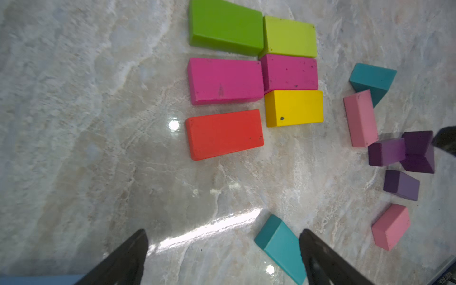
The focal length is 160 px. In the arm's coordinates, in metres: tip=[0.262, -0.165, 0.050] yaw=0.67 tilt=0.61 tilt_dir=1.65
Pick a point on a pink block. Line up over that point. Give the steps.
Pink block: pixel (222, 80)
Spot straight below the gripper: (207, 211)
Offset right in the image ≈ 0.008 m
Offset up in the image ≈ 0.097 m
Image right, in the arm's axes = (cos(yaw), sin(yaw)) = (cos(0.67), sin(0.67)) = (0.784, 0.621)
Image up, in the arm's axes = (-sin(yaw), cos(yaw)) = (-0.621, 0.784)
Move = offset right · image right + offset up · image up = 0.008 · (0.784, 0.621) + 0.097 · (-0.621, 0.784) = (-0.054, 0.081) m
Target = tip + move = (0.262, -0.165) + (-0.054, 0.081) = (0.208, -0.084) m
Length of the move = √((-0.054)² + 0.081²) = 0.097 m
Lined up before moving (within 0.02 m)? 0.097 ≥ 0.02, so no
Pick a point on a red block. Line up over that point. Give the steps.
Red block: pixel (222, 134)
Spot straight below the gripper: (207, 211)
Offset right in the image ≈ 0.008 m
Offset up in the image ≈ 0.059 m
Image right, in the arm's axes = (cos(yaw), sin(yaw)) = (cos(0.67), sin(0.67)) = (0.784, 0.621)
Image up, in the arm's axes = (-sin(yaw), cos(yaw)) = (-0.621, 0.784)
Move = offset right · image right + offset up · image up = 0.008 · (0.784, 0.621) + 0.059 · (-0.621, 0.784) = (-0.030, 0.051) m
Target = tip + move = (0.262, -0.165) + (-0.030, 0.051) = (0.232, -0.114) m
Length of the move = √((-0.030)² + 0.051²) = 0.059 m
Lined up before moving (within 0.02 m)? 0.059 ≥ 0.02, so no
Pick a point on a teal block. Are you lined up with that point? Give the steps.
Teal block: pixel (276, 239)
Spot straight below the gripper: (207, 211)
Offset right in the image ≈ 0.059 m
Offset up in the image ≈ -0.026 m
Image right, in the arm's axes = (cos(yaw), sin(yaw)) = (cos(0.67), sin(0.67)) = (0.784, 0.621)
Image up, in the arm's axes = (-sin(yaw), cos(yaw)) = (-0.621, 0.784)
Move = offset right · image right + offset up · image up = 0.059 · (0.784, 0.621) + (-0.026) · (-0.621, 0.784) = (0.062, 0.016) m
Target = tip + move = (0.262, -0.165) + (0.062, 0.016) = (0.324, -0.149) m
Length of the move = √(0.062² + 0.016²) = 0.064 m
Lined up (within 0.02 m)? 0.064 ≥ 0.02, so no
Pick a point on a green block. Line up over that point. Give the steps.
Green block: pixel (225, 26)
Spot straight below the gripper: (207, 211)
Offset right in the image ≈ 0.011 m
Offset up in the image ≈ 0.136 m
Image right, in the arm's axes = (cos(yaw), sin(yaw)) = (cos(0.67), sin(0.67)) = (0.784, 0.621)
Image up, in the arm's axes = (-sin(yaw), cos(yaw)) = (-0.621, 0.784)
Move = offset right · image right + offset up · image up = 0.011 · (0.784, 0.621) + 0.136 · (-0.621, 0.784) = (-0.076, 0.113) m
Target = tip + move = (0.262, -0.165) + (-0.076, 0.113) = (0.186, -0.052) m
Length of the move = √((-0.076)² + 0.113²) = 0.136 m
Lined up before moving (within 0.02 m)? 0.136 ≥ 0.02, so no
